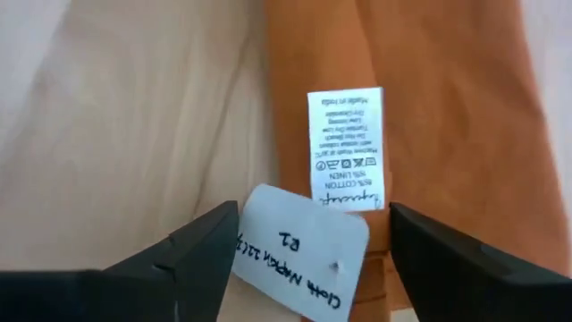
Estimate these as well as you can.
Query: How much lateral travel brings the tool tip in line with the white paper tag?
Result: I'd say 0.2 inches to the left.
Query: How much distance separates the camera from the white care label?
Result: Approximately 4.0 inches.
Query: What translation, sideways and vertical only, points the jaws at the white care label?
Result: Roughly 0.4 inches to the right and 1.0 inches up.
